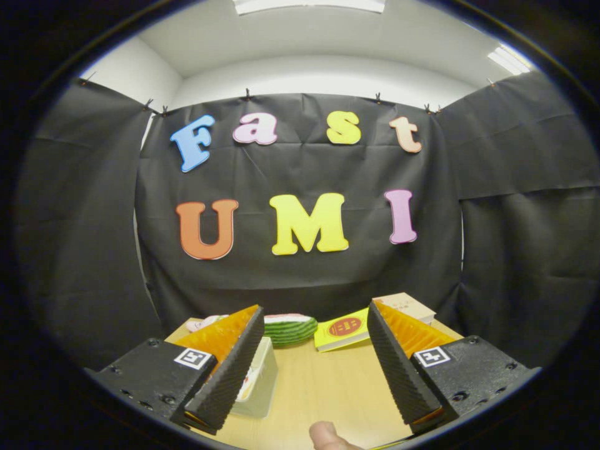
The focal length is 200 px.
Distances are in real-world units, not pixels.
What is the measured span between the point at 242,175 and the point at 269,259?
494 millimetres

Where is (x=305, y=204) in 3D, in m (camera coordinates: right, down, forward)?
(0.025, -0.111, 0.957)

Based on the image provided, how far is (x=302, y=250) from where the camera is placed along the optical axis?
3.053ft

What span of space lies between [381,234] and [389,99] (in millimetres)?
1055

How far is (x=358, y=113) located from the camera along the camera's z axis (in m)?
1.003

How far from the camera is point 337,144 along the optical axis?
3.244 ft

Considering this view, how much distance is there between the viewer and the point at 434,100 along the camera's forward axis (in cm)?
98.1

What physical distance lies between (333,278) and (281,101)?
1193mm

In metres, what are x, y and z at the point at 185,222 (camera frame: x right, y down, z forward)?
(-0.596, -0.015, 0.929)

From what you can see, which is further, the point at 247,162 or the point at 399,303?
the point at 247,162

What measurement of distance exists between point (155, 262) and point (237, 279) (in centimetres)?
52.3

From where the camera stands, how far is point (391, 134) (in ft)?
3.217

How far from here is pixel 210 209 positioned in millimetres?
941

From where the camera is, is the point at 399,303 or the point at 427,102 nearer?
the point at 399,303

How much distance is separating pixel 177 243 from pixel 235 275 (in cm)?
37.7

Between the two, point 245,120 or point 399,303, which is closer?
point 399,303

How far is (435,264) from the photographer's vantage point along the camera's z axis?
91.6 cm

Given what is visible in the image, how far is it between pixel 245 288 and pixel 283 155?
0.778m

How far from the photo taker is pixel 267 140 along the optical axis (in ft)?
3.221

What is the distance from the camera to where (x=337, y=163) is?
38.54 inches

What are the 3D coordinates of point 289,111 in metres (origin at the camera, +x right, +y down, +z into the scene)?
(-0.074, -0.764, 1.004)
